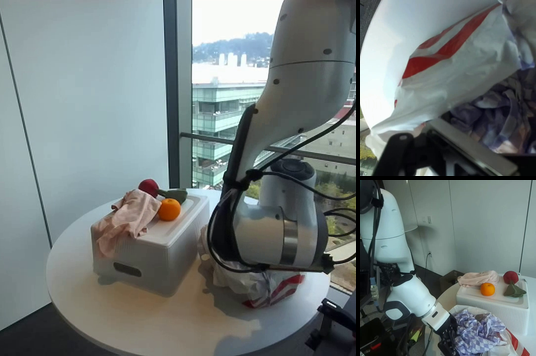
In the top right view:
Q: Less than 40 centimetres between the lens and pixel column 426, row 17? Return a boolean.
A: true
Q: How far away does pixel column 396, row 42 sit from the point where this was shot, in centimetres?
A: 24.8
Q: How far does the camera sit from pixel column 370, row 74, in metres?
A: 0.298
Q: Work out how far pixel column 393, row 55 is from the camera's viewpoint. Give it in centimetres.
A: 26.4
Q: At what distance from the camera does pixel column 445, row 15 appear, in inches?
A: 8.4
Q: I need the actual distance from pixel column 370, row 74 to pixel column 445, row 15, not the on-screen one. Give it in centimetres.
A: 16.0
